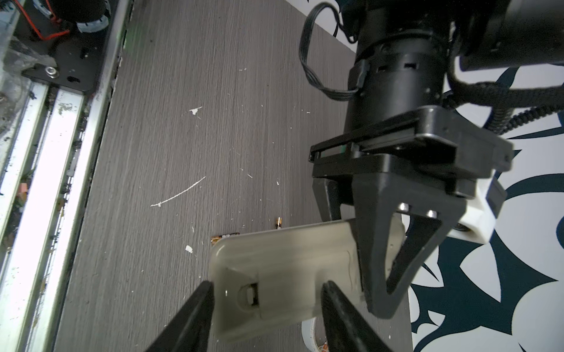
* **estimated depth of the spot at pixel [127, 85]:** 26.5 cm
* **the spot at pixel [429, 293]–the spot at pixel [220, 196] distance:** 61.7 cm
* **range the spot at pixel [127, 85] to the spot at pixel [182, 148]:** 10.2 cm
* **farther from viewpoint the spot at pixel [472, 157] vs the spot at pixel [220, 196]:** The spot at pixel [220, 196]
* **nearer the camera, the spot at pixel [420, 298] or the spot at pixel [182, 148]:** The spot at pixel [182, 148]
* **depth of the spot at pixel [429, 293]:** 53.3 cm
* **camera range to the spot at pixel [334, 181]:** 14.1 cm
